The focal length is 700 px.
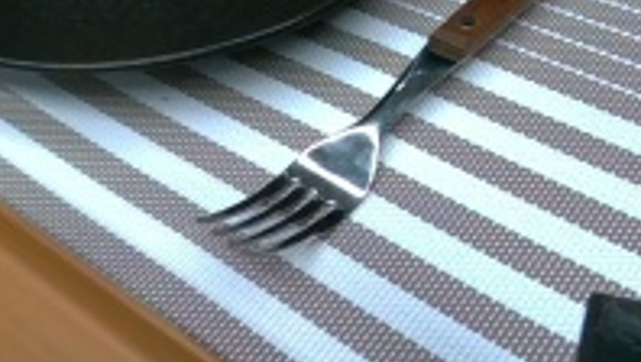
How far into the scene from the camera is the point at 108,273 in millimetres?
185

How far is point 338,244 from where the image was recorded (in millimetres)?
196

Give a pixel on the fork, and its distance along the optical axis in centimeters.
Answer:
(396, 111), 22.6 centimeters

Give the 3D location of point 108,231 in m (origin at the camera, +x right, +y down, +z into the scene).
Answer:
(-0.060, 0.014, 0.194)

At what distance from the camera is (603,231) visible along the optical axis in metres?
0.204

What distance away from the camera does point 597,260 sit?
0.648 ft

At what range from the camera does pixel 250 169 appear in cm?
21.2

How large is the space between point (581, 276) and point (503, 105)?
0.063 m

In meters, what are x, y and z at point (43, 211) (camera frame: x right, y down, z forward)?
(-0.081, 0.008, 0.198)

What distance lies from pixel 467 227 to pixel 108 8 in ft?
0.463

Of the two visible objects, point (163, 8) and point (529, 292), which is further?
point (163, 8)

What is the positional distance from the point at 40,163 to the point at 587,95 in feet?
0.554

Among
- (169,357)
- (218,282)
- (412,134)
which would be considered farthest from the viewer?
(412,134)

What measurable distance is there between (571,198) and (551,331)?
1.73 inches

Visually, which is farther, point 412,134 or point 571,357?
point 412,134

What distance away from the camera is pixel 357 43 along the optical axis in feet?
0.826

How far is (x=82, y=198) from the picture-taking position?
201mm

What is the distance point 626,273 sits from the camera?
0.196 metres
